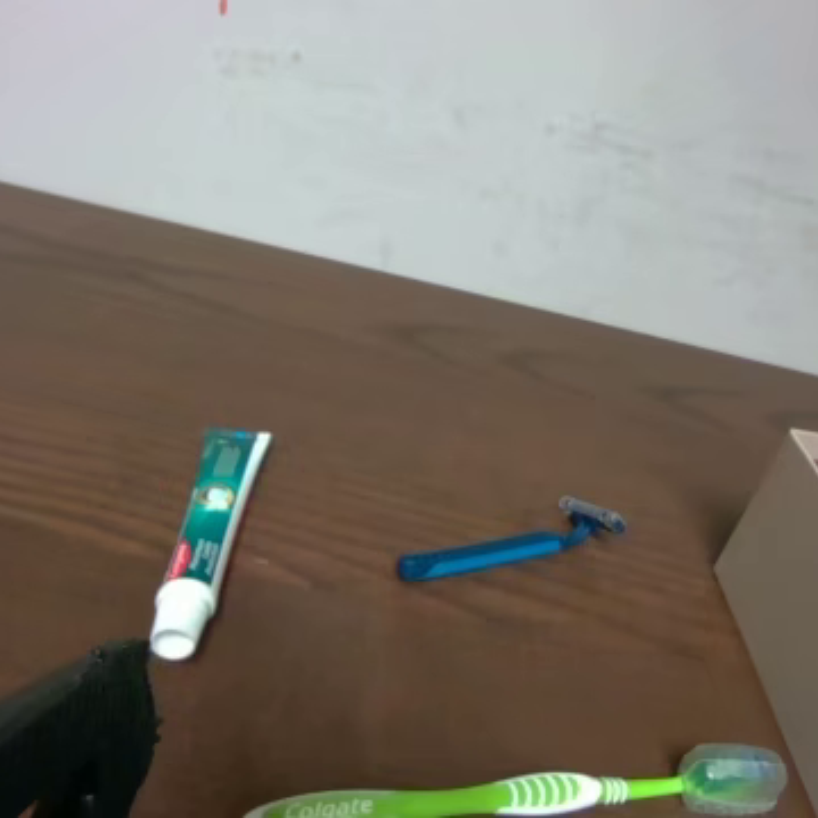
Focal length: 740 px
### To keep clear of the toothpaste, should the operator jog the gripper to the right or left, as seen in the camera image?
right

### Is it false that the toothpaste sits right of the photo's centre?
yes

